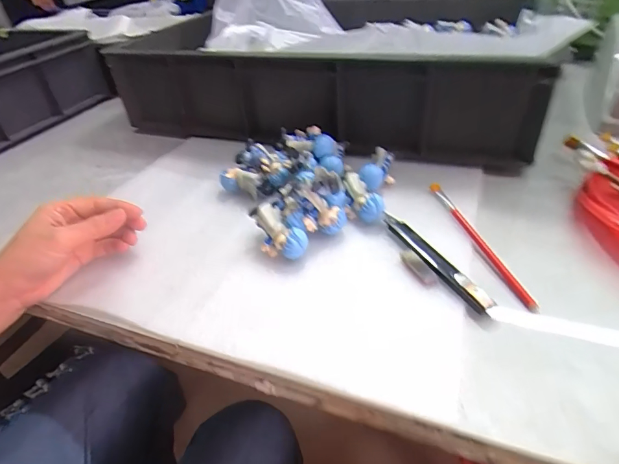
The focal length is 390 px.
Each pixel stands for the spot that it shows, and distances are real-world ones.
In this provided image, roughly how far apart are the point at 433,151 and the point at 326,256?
212 mm

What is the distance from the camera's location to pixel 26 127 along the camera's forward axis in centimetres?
60.4

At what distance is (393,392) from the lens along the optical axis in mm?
247

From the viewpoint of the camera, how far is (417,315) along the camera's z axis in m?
0.296

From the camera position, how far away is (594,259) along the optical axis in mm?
343

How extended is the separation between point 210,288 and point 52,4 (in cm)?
175.2

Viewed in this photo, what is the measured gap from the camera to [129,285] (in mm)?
342

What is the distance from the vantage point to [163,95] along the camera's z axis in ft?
1.860

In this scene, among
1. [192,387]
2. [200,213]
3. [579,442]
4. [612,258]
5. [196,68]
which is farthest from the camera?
[192,387]

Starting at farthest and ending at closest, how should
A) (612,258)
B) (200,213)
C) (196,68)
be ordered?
(196,68) → (200,213) → (612,258)

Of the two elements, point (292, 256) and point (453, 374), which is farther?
point (292, 256)

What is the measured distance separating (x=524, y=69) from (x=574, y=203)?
0.144 metres

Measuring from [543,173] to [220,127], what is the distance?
42.4 cm

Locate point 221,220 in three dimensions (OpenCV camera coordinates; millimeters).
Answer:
(-93, -13, 413)

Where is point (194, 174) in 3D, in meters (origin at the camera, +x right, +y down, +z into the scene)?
(-0.146, -0.073, 0.496)

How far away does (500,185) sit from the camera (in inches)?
17.22

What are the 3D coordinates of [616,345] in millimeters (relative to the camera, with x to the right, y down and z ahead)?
(211, 78, 269)

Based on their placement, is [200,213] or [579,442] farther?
[200,213]

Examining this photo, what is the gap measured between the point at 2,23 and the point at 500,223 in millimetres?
1168

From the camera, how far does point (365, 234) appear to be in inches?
14.79

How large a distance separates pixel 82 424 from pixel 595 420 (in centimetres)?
47.7

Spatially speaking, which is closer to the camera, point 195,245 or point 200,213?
point 195,245

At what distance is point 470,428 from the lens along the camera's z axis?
9.17 inches
